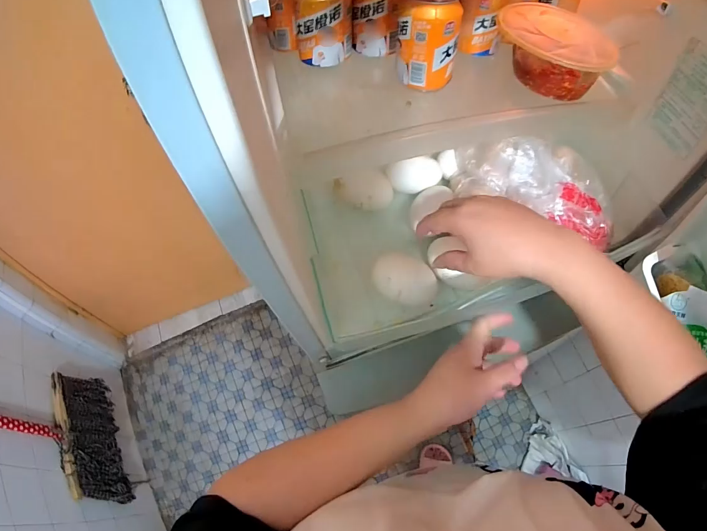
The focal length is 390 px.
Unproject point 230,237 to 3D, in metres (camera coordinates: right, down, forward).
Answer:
(-0.072, -0.017, 0.218)

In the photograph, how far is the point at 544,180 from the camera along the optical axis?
0.449m

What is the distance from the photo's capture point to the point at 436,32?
323 mm

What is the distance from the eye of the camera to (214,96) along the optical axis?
0.139m

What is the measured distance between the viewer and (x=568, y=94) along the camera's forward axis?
370 millimetres

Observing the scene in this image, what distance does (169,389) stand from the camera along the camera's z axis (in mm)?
1440

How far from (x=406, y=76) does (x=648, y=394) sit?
39.0 cm

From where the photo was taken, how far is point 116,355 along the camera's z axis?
1.400 m

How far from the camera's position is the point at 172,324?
1487mm

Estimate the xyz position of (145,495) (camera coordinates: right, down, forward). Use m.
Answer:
(-0.858, 0.850, 1.146)

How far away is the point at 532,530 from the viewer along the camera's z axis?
0.200 meters

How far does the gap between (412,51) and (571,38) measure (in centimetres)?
18.6

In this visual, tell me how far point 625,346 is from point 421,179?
343 millimetres

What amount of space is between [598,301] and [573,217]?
0.217m

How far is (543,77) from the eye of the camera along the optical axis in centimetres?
36.3

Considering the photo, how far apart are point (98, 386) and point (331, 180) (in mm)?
1251

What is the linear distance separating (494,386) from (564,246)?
135mm

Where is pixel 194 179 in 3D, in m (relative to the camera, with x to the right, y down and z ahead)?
(-0.076, -0.041, 0.169)
